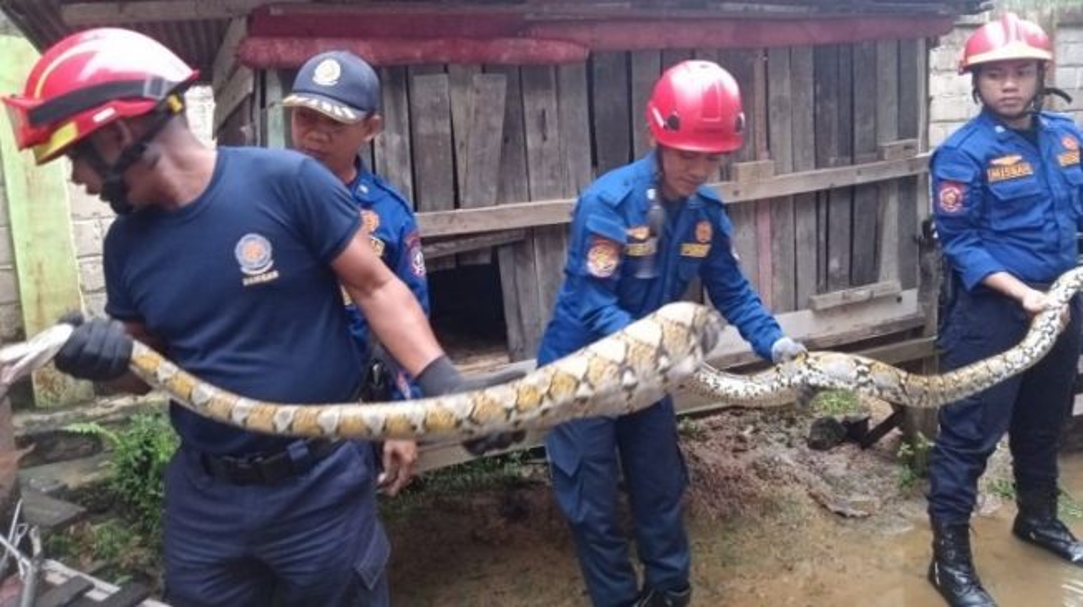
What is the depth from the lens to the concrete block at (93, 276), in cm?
680.9
